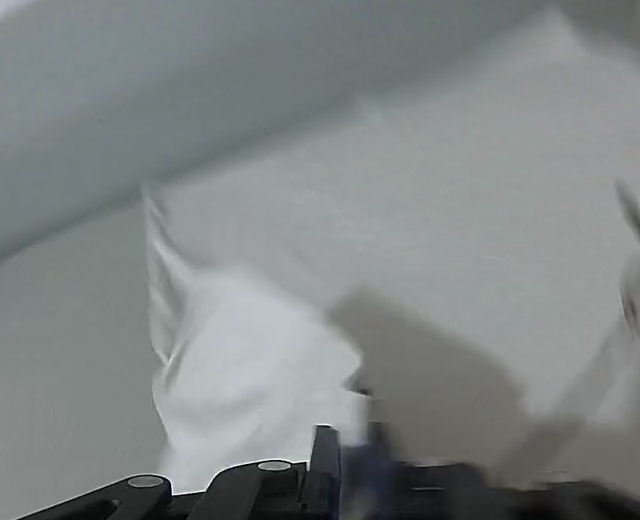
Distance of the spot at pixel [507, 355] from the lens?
255mm

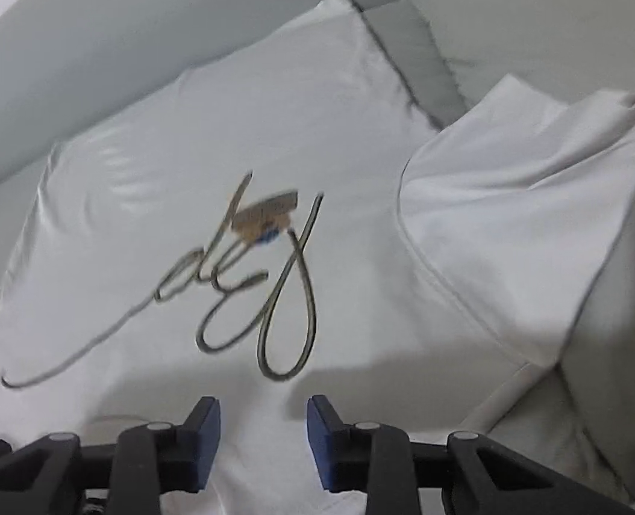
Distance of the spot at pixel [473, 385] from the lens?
161mm

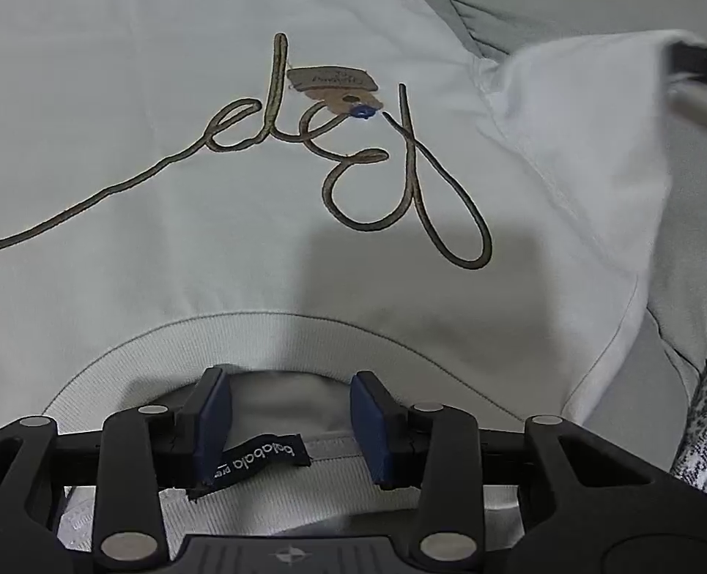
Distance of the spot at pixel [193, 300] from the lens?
168mm

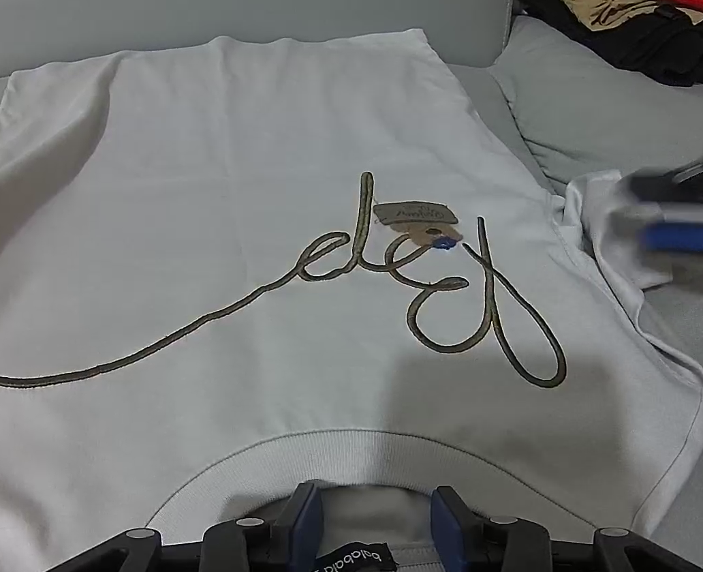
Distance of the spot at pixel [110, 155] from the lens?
307mm

